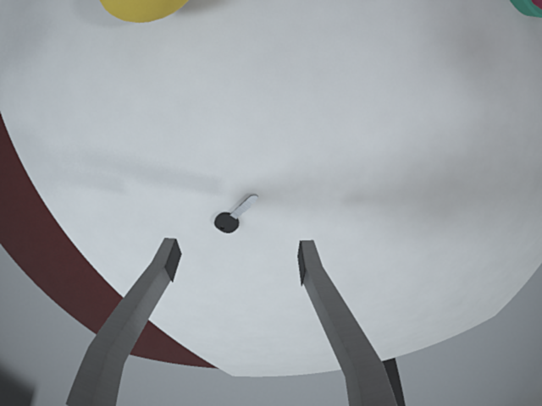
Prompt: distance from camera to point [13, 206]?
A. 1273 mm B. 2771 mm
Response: A

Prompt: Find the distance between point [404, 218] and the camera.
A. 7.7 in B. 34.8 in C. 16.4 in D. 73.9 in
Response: A

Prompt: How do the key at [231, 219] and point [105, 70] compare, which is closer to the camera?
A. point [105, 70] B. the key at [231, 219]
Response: A

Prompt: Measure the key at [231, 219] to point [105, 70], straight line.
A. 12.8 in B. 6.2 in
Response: B

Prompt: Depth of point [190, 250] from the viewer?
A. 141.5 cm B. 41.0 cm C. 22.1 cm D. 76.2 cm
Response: C

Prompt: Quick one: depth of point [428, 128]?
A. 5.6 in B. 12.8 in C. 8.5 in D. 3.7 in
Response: A

